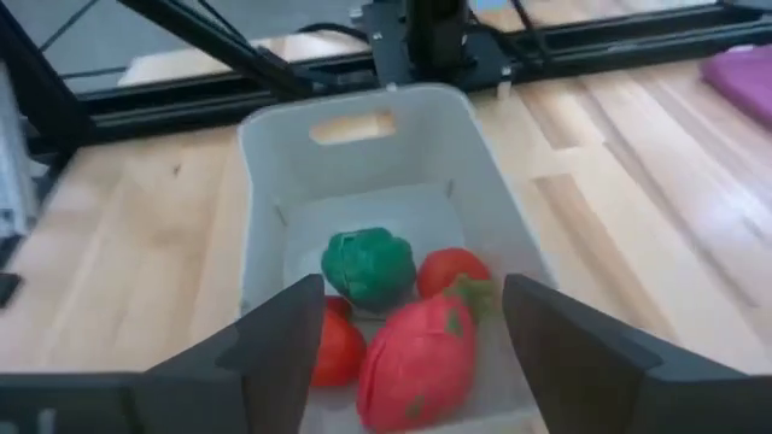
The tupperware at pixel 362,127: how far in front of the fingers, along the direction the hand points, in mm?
~275 mm
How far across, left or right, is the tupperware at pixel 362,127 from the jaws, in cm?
3.1 cm left
